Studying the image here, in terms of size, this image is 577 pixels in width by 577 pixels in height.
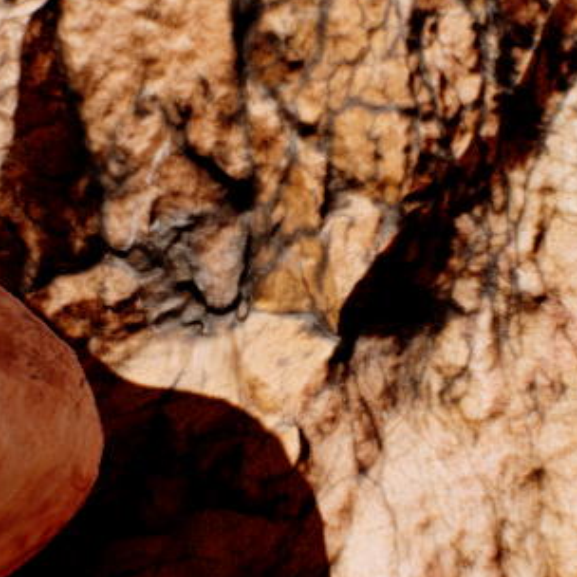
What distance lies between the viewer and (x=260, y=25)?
50.7 ft

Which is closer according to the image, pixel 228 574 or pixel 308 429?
pixel 228 574

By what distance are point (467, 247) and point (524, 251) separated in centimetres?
165

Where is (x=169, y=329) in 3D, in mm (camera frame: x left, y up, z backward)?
(3385, -1200, -17402)

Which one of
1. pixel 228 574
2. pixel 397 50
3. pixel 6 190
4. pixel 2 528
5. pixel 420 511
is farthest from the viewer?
pixel 6 190

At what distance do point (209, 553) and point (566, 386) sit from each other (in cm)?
950

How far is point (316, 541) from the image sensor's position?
1241 cm

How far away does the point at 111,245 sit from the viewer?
17382 millimetres

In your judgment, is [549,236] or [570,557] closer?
[570,557]

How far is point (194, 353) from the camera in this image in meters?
16.5

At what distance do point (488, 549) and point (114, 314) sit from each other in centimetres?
1109

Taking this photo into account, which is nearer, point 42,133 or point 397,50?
point 397,50

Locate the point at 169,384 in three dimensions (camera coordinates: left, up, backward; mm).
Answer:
(3029, -2482, -15524)

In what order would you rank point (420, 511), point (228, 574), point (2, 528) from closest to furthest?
point (2, 528), point (228, 574), point (420, 511)

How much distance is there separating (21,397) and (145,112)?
12.3 m

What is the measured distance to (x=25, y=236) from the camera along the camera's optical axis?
1561 cm

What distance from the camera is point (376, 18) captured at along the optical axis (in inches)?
574

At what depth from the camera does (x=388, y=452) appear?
1469 centimetres

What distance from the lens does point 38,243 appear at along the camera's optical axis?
15902 mm

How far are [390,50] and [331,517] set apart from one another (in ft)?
35.1

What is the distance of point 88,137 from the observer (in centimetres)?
1738

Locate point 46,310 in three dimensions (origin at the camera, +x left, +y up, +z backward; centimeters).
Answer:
(607, -58, -1534)

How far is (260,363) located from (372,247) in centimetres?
403
